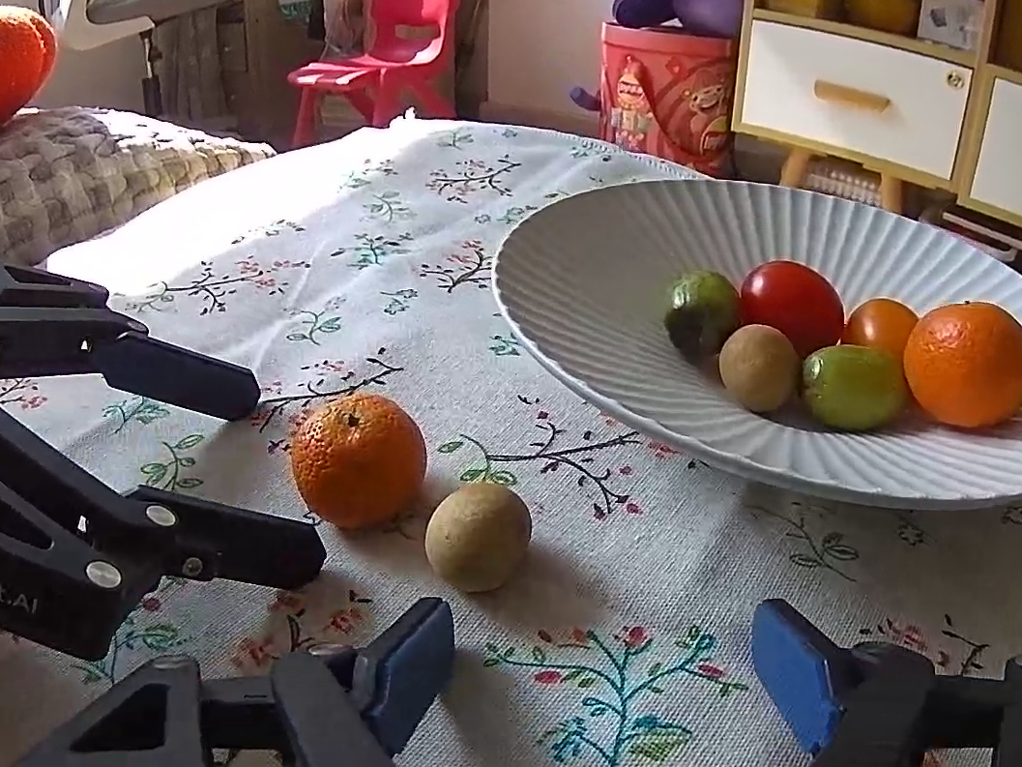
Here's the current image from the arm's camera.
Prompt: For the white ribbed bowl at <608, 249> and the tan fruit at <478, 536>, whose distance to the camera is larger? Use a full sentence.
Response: Out of the white ribbed bowl at <608, 249> and the tan fruit at <478, 536>, the one further from the camera is the white ribbed bowl.

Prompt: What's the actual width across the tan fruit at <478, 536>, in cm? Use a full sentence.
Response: To grasp the tan fruit at <478, 536>, the gripper must open about 2.4 centimetres.

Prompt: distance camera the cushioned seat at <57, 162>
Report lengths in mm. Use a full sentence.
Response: The z-distance from the camera to the cushioned seat at <57, 162> is 334 millimetres.

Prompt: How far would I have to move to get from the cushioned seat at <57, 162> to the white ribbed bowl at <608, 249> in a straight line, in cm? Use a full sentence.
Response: Measured point to point, the cushioned seat at <57, 162> and the white ribbed bowl at <608, 249> are 37.2 centimetres apart.

